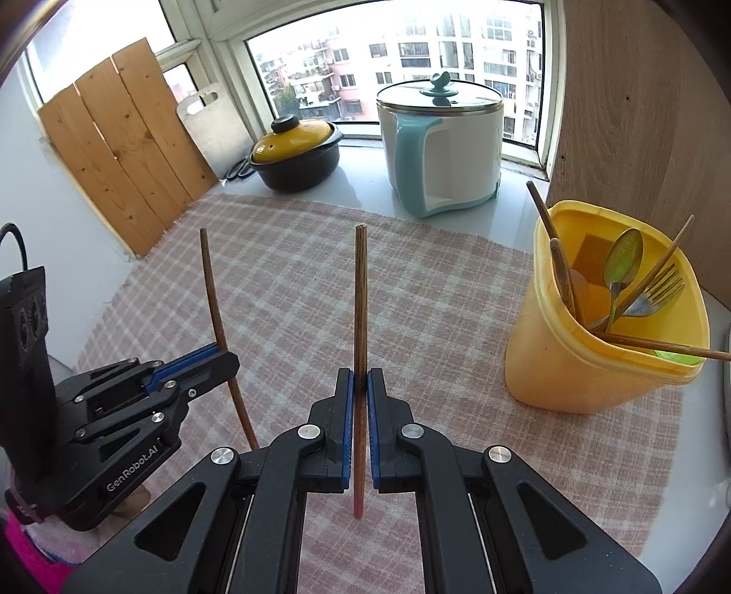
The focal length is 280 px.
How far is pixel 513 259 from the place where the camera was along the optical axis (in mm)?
290

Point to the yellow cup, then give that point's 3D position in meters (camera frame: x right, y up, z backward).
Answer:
[594, 366], at (0.109, -0.029, -0.095)

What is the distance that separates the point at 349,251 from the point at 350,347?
129mm

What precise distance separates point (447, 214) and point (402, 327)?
180 mm

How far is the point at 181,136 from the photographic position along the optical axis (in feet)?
1.448

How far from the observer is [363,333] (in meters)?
0.129

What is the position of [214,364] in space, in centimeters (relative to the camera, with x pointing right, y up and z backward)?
(-8.4, -3.5, -14.4)

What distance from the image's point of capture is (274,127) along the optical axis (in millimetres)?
390

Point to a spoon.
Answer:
(624, 261)

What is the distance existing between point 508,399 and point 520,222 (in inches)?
9.39

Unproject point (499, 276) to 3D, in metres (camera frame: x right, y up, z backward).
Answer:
(0.152, 0.030, -0.283)

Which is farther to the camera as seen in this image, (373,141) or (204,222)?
(373,141)

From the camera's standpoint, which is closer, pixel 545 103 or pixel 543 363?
pixel 543 363

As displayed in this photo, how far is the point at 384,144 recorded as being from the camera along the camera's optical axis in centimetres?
33.7

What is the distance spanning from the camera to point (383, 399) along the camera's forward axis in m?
0.097

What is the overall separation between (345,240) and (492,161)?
220 mm

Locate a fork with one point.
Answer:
(658, 288)

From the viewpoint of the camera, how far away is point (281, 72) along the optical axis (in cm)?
47.9

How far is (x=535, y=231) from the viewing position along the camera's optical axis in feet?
0.466
